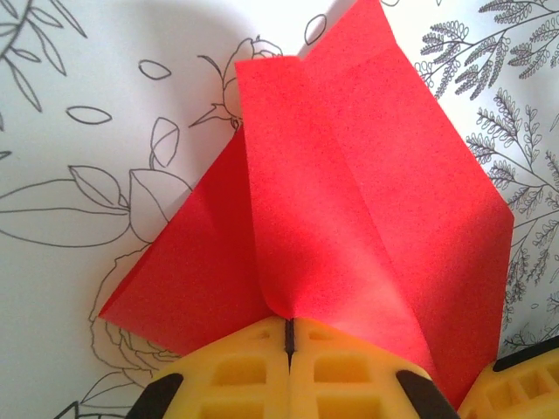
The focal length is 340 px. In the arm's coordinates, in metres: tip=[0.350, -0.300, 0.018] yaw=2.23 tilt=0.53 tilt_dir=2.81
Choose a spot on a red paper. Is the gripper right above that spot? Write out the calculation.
Red paper: pixel (379, 226)
Where the gripper would land: (287, 332)
Gap right in the image ~ 0.031 m
Gap up in the image ~ 0.027 m
Image right, in the arm's axes = (cos(yaw), sin(yaw)) = (cos(2.23), sin(2.23)) = (-0.612, 0.790)
Image up, in the arm's axes = (-sin(yaw), cos(yaw)) = (-0.790, -0.612)
Move = gap right * image right + gap up * image up = 0.031 * (-0.612, 0.790) + 0.027 * (-0.790, -0.612) = (-0.040, 0.008) m
New position = tip + move = (0.350, -0.300) + (-0.040, 0.008) = (0.310, -0.292) m
Distance to move = sqrt((-0.040)**2 + 0.008**2) = 0.041 m
Lined up (within 0.02 m)? 0.041 >= 0.02, so no
